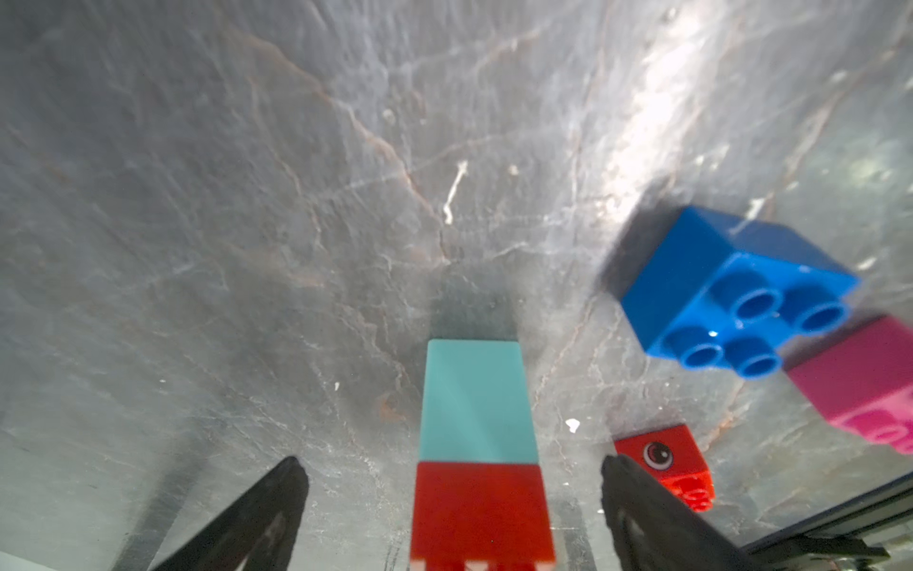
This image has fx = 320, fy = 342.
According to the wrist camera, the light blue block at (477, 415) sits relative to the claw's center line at 1.8 centimeters up.
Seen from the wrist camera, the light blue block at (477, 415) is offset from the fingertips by 0.6 centimeters right.
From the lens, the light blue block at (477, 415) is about 8.9 centimeters away.
